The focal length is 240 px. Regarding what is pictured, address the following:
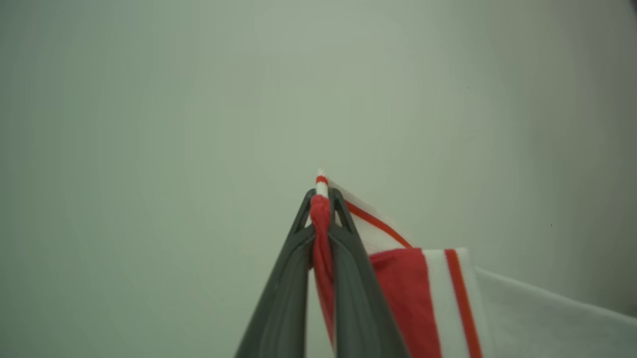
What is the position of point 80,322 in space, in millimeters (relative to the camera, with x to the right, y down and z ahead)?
(-356, 230, 346)

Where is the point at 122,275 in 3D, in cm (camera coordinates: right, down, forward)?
(-30.8, 16.7, 37.8)

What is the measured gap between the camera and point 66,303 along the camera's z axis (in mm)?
346

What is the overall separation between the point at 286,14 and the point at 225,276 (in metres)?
0.53

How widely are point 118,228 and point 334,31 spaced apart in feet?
1.83

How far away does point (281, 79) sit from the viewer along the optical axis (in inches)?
19.43

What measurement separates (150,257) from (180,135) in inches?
8.36

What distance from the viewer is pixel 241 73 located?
477 millimetres

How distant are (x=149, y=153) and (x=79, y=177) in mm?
113

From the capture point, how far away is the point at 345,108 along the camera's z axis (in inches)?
20.50

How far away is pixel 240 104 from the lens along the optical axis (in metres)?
0.47

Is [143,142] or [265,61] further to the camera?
[265,61]

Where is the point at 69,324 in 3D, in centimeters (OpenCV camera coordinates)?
(-36.7, 23.1, 33.9)

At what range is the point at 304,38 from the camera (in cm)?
51.3

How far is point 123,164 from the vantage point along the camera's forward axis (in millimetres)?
408

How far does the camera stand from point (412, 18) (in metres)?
0.56

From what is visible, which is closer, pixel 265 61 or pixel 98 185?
pixel 98 185

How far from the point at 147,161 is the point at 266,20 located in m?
0.36

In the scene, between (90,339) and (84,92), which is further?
(84,92)

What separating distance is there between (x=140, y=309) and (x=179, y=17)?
1.729 ft

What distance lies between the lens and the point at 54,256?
0.36 metres
